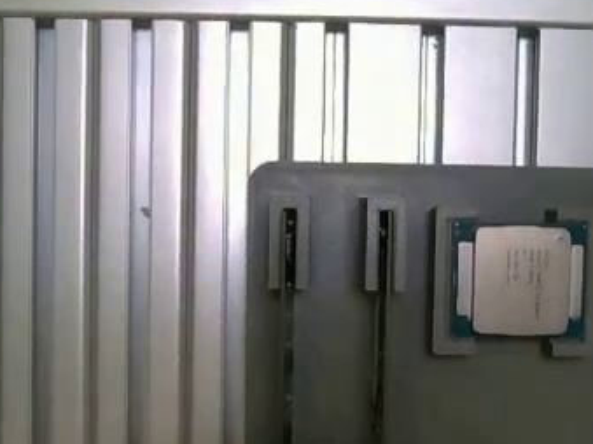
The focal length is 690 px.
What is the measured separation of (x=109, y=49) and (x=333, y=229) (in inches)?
4.67

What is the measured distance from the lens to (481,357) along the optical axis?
10.92 inches

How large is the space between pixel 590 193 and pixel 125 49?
0.199m

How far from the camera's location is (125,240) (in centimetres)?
28.5

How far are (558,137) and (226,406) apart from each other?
7.01 inches

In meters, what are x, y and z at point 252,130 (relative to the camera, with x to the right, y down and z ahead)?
(-0.018, -0.038, 0.288)

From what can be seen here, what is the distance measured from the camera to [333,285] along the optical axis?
27.7 centimetres

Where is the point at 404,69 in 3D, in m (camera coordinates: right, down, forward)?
(0.045, -0.063, 0.289)

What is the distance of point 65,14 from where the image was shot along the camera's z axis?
0.286m

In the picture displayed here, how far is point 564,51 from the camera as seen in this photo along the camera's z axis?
0.954ft

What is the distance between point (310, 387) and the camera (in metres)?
0.276

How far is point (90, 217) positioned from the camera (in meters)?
0.286

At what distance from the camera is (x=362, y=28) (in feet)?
0.948

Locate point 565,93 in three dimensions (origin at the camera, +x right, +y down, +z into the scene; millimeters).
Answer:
(111, -53, 290)

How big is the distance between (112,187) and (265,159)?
0.064 m

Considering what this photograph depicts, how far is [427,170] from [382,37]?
59 mm

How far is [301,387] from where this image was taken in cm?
27.6
